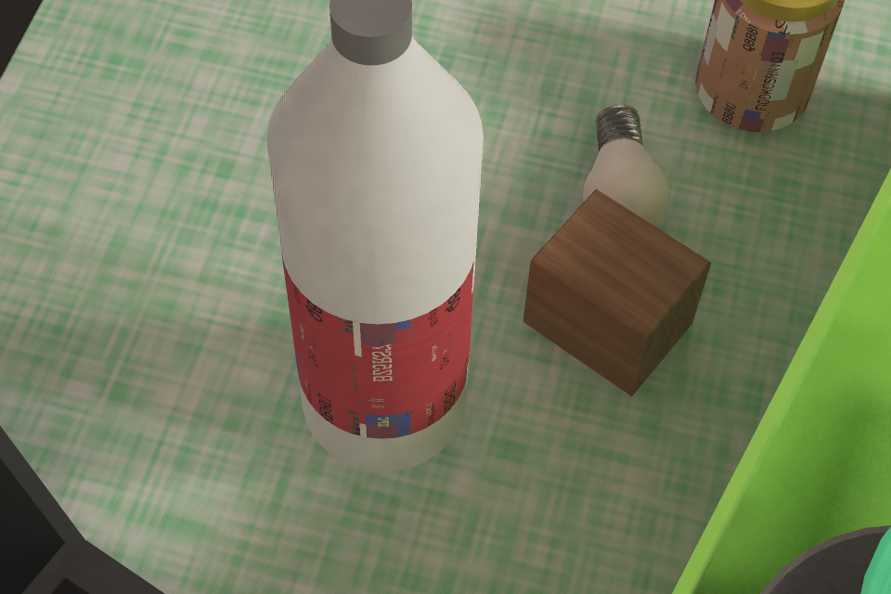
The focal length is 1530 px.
- How far into the scene is the block at column 613, row 290, counting from the camera (meters)?
= 0.783
- If I'm looking through this camera, how far away is the bottle at column 378, row 238 (meters)?
= 0.609
- How far is the bulb at column 626, row 166 from me, looking through this camera (meters)?
= 0.845
- Tell me the distance from the camera to the spot at pixel column 528, row 350. I need it in meters.
= 0.840
- Checking: how far is the spot at pixel column 521, row 585 from my camera right now (meters)?
= 0.770
- Next, the distance between the block at column 613, row 290 and the bulb at column 626, row 166. I need it in meters.
= 0.094
- What is the distance between the camera and the spot at pixel column 652, row 174 (meters)?
= 0.846
